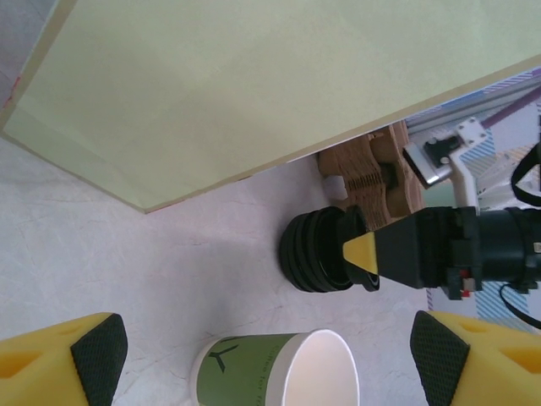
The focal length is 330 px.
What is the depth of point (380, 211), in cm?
40.3
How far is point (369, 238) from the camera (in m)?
0.281
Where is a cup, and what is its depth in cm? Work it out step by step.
Position in the image: (303, 368)
Edge pixels: (193, 367), (355, 367)
Apparent size = 355 - 193 = 162 px
True size ≈ 12.7 cm
Depth = focal length × true size / apparent size = 330 × 12.7 / 162 = 25.9 cm
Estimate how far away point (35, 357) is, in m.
0.067
